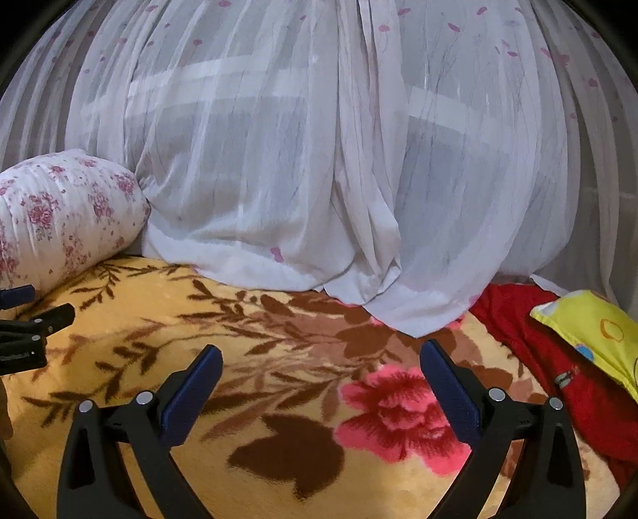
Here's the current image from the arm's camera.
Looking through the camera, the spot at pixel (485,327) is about 40.7 cm away.
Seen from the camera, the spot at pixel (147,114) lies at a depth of 39.5 cm.
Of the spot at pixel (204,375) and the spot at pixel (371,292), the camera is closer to the spot at pixel (204,375).
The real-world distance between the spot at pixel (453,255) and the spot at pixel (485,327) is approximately 16.4 cm.
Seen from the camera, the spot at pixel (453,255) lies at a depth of 40.8 cm.
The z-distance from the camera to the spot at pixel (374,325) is 40.8 cm.
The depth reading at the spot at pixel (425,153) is 41.3 cm.
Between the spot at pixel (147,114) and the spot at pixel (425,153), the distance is 66.6 cm.
